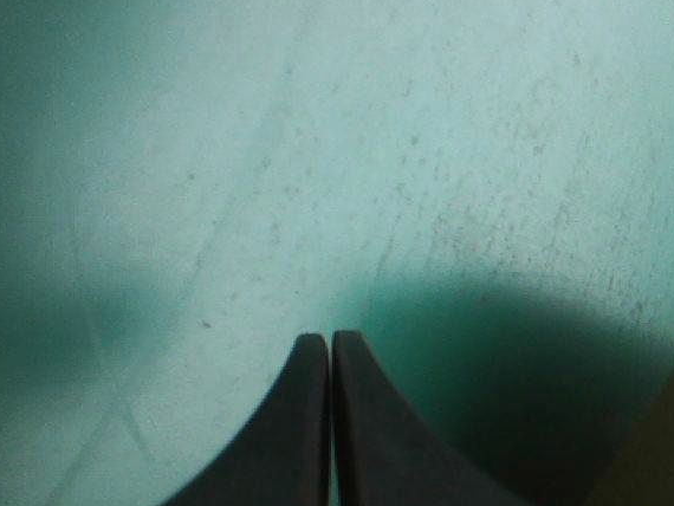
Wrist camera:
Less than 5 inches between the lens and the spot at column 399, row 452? yes
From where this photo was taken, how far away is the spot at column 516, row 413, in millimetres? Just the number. 276
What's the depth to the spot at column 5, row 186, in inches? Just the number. 6.7
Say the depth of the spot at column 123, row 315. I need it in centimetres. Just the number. 18.7
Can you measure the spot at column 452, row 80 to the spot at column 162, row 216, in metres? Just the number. 0.139
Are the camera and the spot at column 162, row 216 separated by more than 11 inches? no
